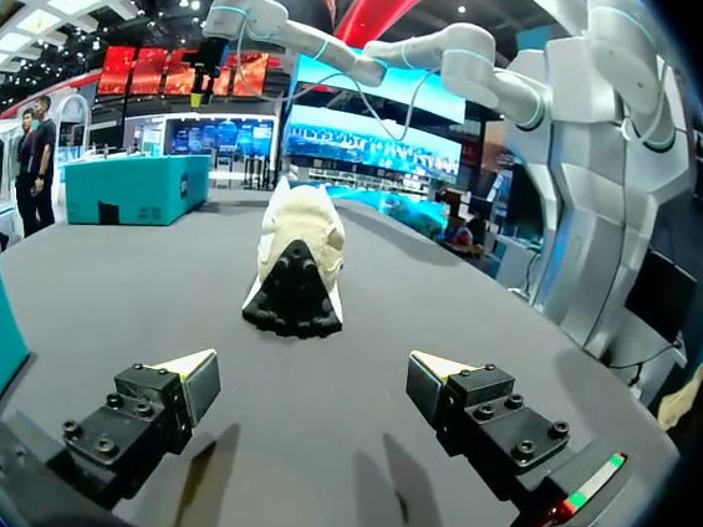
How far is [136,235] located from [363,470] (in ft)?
1.606

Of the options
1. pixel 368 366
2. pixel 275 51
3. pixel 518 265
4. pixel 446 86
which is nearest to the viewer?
pixel 368 366

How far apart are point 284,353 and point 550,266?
0.739 metres

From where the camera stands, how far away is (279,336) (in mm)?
211

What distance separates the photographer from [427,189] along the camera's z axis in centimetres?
286.0

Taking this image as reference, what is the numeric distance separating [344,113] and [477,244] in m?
2.650

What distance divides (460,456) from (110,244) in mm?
524

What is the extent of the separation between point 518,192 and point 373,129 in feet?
5.556

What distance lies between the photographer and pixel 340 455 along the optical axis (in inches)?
4.66

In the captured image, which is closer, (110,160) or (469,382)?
(469,382)

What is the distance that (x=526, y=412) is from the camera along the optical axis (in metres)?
0.054

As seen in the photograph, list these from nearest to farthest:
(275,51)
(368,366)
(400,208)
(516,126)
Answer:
(368,366), (516,126), (400,208), (275,51)

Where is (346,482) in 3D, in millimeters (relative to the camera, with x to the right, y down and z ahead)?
(1, 114, 102)

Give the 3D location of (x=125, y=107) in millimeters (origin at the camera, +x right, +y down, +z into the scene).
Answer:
(-4822, -3461, 3322)

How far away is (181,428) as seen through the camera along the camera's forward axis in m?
0.059

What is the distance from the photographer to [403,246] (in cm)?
54.3

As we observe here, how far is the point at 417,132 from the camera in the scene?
251.1 centimetres

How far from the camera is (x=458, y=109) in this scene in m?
2.531

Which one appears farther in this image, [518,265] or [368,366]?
[518,265]

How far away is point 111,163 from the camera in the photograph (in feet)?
1.084

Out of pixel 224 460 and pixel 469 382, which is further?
pixel 224 460

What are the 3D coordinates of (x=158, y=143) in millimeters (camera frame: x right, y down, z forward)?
(-3983, -2556, 4004)

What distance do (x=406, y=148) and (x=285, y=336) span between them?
2.756 metres
